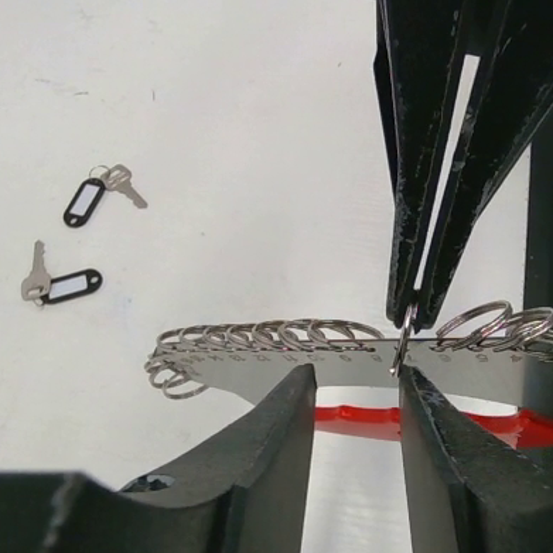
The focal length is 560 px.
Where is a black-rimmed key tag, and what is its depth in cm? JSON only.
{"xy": [82, 283], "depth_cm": 42.9}
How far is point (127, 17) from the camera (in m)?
0.548
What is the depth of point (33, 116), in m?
0.498
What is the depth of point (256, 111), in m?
0.498
